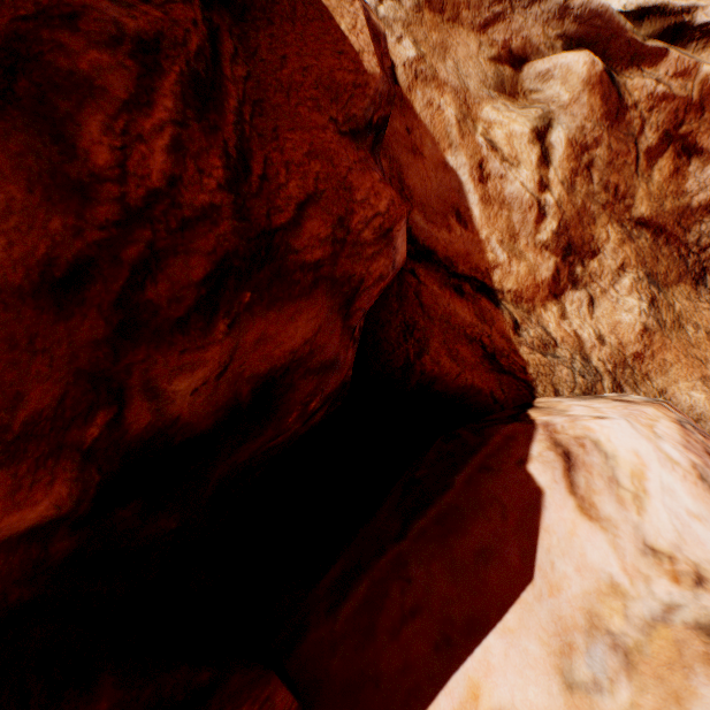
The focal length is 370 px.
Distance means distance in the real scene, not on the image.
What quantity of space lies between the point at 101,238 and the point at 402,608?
4330mm

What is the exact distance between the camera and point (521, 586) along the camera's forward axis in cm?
411

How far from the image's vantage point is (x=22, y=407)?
213 centimetres

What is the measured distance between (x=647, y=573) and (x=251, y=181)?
595cm

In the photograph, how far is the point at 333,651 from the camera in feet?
11.9

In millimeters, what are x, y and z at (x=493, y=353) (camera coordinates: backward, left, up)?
(-7647, -2861, 22)

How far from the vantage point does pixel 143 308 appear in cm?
256

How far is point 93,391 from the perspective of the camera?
98.7 inches

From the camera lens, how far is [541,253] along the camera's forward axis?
312 inches

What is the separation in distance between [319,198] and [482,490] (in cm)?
419

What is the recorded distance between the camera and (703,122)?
26.6 feet

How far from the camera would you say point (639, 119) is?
26.4ft

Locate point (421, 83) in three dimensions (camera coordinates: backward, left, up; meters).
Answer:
(-7.15, -1.29, 5.24)

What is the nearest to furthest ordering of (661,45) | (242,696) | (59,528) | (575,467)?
(242,696)
(59,528)
(575,467)
(661,45)

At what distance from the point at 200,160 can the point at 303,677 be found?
464 cm

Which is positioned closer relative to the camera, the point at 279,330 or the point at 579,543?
the point at 279,330

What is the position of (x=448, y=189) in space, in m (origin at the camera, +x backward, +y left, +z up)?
(-7.54, -1.90, 3.38)

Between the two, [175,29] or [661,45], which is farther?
[661,45]

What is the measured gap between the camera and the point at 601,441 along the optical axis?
5449 mm

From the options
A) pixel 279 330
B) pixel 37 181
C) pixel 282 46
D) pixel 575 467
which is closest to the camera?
pixel 37 181

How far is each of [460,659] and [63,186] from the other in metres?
5.06

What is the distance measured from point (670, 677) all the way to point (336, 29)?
289 inches
